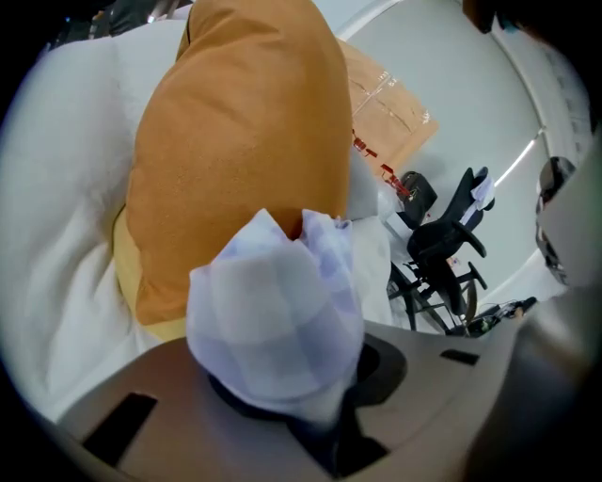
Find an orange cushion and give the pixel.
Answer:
[235,141]

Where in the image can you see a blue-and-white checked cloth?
(277,320)

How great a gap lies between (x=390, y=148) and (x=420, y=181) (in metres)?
0.407

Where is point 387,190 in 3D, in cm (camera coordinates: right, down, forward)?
(42.6, -24.4, 62.5)

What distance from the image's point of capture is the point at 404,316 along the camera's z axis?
0.940 m

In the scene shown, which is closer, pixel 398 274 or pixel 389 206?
pixel 389 206

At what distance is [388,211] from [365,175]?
1.105 ft

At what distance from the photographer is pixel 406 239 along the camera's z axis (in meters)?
0.989

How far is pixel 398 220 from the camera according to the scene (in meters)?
0.933

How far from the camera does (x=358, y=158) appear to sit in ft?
1.402

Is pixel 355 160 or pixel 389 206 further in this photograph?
pixel 389 206

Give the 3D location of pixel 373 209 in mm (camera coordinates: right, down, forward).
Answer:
(248, -103, 450)

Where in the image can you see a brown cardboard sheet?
[389,117]

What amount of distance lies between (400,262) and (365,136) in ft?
3.445

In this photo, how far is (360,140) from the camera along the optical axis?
0.534 meters

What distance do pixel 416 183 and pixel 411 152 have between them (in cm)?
28.5

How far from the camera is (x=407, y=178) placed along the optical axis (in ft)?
2.768

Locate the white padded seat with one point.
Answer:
(67, 235)

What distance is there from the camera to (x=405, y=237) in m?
0.985

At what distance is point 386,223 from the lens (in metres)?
0.968
